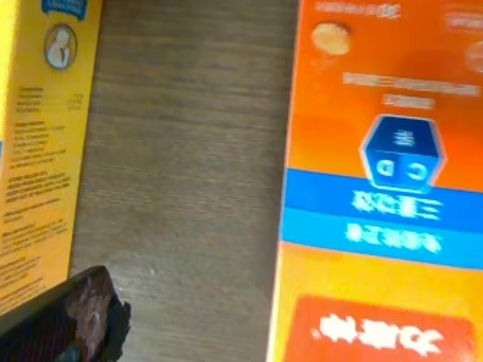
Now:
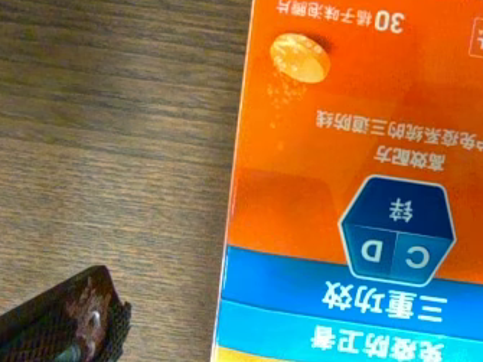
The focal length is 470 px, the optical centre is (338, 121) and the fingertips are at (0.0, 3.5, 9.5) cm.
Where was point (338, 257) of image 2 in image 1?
[361, 173]
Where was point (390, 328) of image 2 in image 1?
[402, 224]
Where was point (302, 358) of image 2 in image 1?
[340, 247]
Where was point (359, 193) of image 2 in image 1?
[374, 127]
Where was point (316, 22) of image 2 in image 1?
[341, 14]
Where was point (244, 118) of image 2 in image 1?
[296, 81]
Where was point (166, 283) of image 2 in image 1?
[241, 222]
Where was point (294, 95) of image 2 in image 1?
[328, 64]
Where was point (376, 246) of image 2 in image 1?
[388, 165]
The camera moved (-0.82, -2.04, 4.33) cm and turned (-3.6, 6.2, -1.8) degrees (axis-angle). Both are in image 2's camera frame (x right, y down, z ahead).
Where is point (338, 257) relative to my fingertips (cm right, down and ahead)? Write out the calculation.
Match in image 1: (361, 173)
Lens distortion: small
Without the rotation = (361, 173) rotated by (3.6, -6.2, 1.8) degrees = (309, 143)
Shift in y = 143 - 257 = -114 px
Pixels from centre = 143 - 121 = 22 px
Depth = (focal length * move down - pixels from centre * move ahead) / shift = (470 * (-2.04) - 22 * 4.33) / (-114) = (-958.8 - 95.26) / (-114) = -1054.06 / (-114) = 9.2 cm
Right of the camera = (x - centre x) * depth / focal length = (338 - 338) * 9.2 / 470 = 0.0 cm
Down from the camera = (y - centre y) * depth / focal length = (257 - 121) * 9.2 / 470 = 2.7 cm
Offset = (right, down, depth) - fingertips = (0.0, 2.7, 9.2) - (0.0, 3.5, 9.5) = (0.0, -0.8, -0.3) cm
Would closing now pinch that exact spot? yes
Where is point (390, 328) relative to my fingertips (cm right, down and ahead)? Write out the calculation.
Match in image 1: (402, 224)
Lens distortion: small
Without the rotation = (402, 224) rotated by (3.6, -6.2, 1.8) degrees = (348, 194)
Shift in y = 194 - 328 = -134 px
Pixels from centre = 194 - 121 = 73 px
Depth = (focal length * move down - pixels from centre * move ahead) / shift = (470 * (-2.04) - 73 * 4.33) / (-134) = (-958.8 - 316.09) / (-134) = -1274.89 / (-134) = 9.5 cm
Right of the camera = (x - centre x) * depth / focal length = (390 - 338) * 9.5 / 470 = 1.1 cm
Down from the camera = (y - centre y) * depth / focal length = (328 - 121) * 9.5 / 470 = 4.2 cm
Offset = (right, down, depth) - fingertips = (1.1, 4.2, 9.5) - (0.0, 3.5, 9.5) = (1.1, 0.7, 0.0) cm
Would closing now pinch that exact spot? yes
